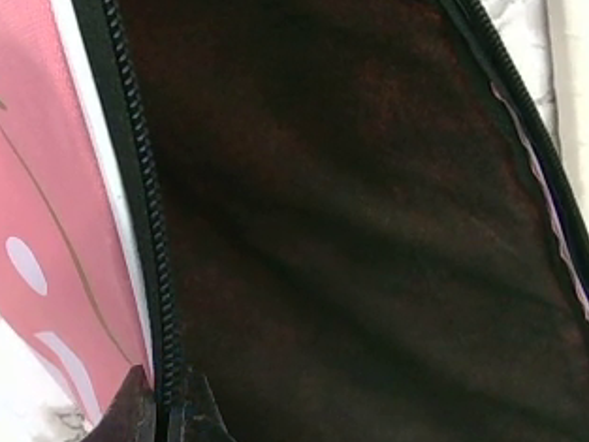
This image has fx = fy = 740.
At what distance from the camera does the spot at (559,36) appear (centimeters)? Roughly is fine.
~37 cm.
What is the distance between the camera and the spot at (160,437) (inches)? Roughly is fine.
~4 in.
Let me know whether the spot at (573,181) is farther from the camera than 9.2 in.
Yes.
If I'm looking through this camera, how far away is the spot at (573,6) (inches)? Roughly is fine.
~15 in.
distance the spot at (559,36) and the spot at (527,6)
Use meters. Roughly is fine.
~0.02 m.
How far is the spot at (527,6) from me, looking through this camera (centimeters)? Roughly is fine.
~37 cm.
